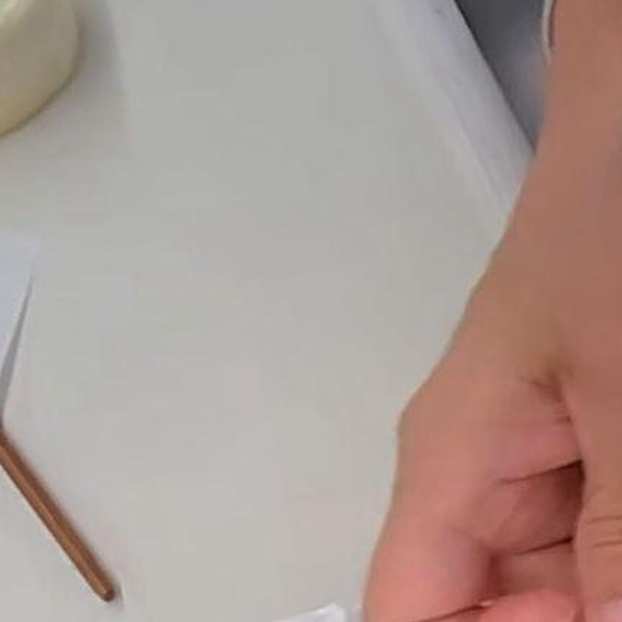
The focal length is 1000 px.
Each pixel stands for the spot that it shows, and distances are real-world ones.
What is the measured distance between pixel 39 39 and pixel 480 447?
23.4 centimetres

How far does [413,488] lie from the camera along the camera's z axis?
0.581ft

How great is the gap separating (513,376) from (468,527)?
0.03 metres

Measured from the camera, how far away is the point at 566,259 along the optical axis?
0.18 m

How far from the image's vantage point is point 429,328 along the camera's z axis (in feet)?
0.99

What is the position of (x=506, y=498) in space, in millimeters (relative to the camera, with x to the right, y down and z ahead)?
(35, 34, 178)

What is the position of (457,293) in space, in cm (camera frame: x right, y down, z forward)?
(4.5, -0.5, 30.9)

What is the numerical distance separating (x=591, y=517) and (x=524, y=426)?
0.063 feet

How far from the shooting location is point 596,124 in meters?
0.20

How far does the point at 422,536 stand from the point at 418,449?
0.02 meters

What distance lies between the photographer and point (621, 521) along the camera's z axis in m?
0.17

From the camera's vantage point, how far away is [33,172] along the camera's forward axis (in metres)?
0.33

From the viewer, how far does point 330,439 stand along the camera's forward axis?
10.85 inches

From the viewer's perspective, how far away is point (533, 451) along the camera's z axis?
17.7 cm

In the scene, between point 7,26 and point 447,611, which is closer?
point 447,611

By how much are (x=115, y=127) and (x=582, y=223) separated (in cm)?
19.7

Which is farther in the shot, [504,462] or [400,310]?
[400,310]

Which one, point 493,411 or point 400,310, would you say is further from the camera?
point 400,310

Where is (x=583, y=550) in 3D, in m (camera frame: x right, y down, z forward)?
(0.048, 0.042, 0.172)

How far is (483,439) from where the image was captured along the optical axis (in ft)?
0.57

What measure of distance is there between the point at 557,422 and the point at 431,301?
0.438 ft
